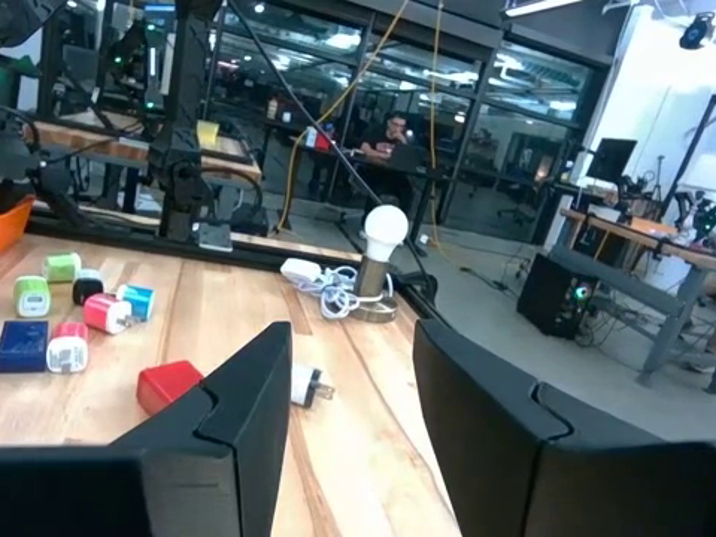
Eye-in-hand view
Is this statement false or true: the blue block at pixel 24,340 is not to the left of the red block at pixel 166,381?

False

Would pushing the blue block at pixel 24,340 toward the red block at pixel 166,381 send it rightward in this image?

Yes

